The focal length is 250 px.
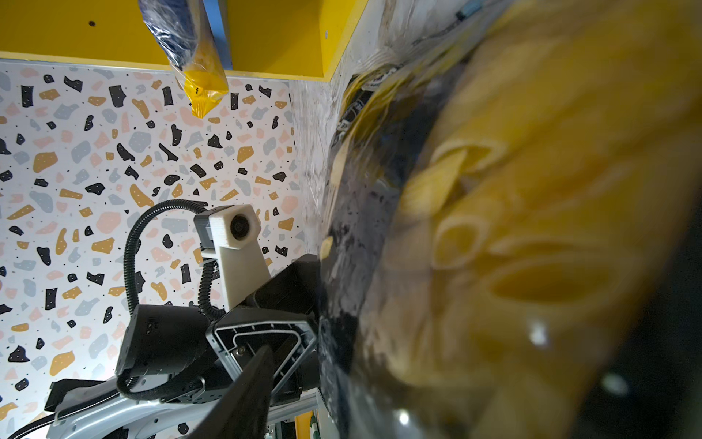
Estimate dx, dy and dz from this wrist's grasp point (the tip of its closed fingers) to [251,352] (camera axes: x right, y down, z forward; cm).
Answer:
(-6.8, 4.2, 8.6)

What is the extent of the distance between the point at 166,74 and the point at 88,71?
0.185 m

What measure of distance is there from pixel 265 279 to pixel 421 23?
22.7 centimetres

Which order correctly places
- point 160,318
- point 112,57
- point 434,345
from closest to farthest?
point 434,345, point 160,318, point 112,57

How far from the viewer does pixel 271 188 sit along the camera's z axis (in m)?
0.816

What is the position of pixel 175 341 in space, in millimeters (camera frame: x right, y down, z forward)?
(-154, 106, 224)

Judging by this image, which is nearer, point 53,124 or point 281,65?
point 281,65

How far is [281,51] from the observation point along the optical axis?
0.335 m

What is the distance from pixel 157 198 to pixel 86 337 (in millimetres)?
389

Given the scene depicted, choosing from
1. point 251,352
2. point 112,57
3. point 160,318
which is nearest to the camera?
point 251,352

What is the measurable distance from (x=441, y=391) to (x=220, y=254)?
0.633 ft

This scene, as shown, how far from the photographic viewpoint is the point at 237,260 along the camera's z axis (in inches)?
8.45

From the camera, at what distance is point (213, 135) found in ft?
2.544

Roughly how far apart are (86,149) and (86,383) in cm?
63.0

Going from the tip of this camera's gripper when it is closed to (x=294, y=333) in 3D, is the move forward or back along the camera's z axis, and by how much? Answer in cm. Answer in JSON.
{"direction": "forward", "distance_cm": 6.9}

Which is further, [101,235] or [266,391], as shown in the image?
[101,235]

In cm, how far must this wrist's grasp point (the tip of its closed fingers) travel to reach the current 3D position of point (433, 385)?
4.0

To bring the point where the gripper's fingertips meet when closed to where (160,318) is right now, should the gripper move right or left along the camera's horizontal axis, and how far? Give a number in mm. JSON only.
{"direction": "left", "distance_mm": 167}

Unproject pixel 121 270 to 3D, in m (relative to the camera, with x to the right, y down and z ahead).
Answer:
(-0.634, 0.139, 0.696)

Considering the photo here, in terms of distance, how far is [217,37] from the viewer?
257 mm

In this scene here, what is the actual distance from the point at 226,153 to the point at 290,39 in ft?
1.773

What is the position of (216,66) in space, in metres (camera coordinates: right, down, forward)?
(-0.139, -0.152, 0.265)

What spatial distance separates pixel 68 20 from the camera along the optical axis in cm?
26.4

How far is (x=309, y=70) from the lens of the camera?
34.5cm

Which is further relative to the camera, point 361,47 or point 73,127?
point 73,127

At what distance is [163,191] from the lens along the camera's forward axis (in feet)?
2.406

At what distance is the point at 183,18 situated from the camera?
167 mm
